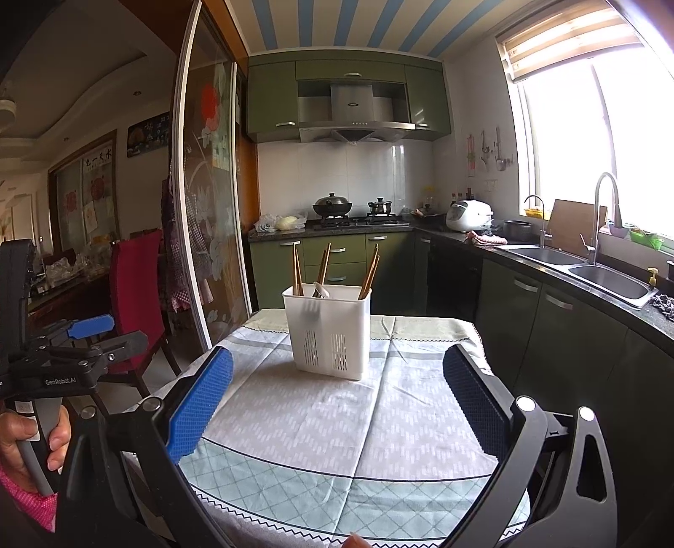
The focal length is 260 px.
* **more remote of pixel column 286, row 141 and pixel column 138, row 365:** pixel column 286, row 141
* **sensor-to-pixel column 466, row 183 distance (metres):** 1.90
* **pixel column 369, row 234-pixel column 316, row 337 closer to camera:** pixel column 316, row 337
